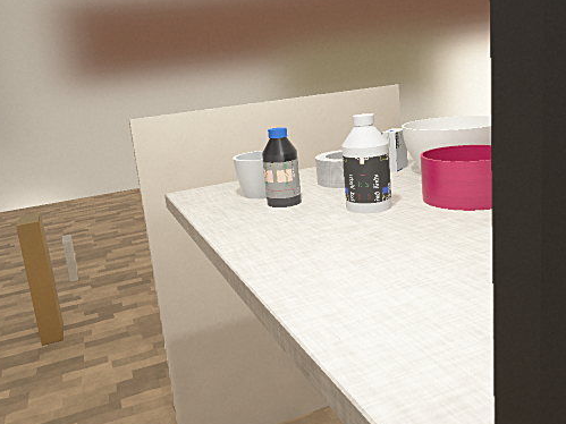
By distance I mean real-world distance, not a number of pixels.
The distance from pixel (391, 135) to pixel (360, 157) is 26.8 cm.
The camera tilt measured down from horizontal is 16 degrees.
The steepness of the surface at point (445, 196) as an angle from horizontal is 89 degrees.
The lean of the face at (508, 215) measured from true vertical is 0 degrees.
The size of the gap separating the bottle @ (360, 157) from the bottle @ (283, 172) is 8.1 cm.
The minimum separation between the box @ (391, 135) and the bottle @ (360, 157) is 19.9 cm.
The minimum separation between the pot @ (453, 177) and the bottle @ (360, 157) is 4.7 cm.
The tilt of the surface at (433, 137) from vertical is 5 degrees.
